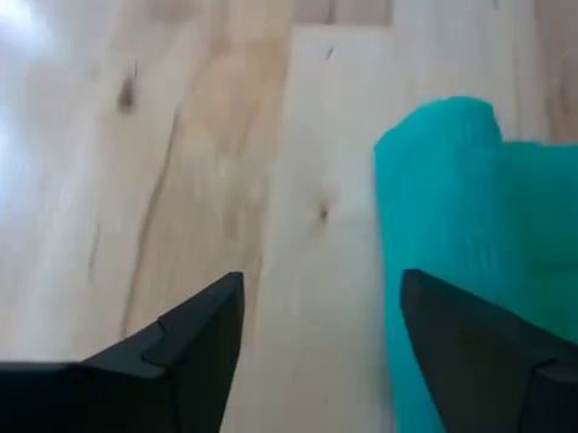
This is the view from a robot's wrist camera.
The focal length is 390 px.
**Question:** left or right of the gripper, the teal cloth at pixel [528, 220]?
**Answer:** right

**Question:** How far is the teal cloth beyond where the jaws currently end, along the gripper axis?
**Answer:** ~27 millimeters

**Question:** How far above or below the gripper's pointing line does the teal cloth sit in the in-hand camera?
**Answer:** up: 10 millimeters

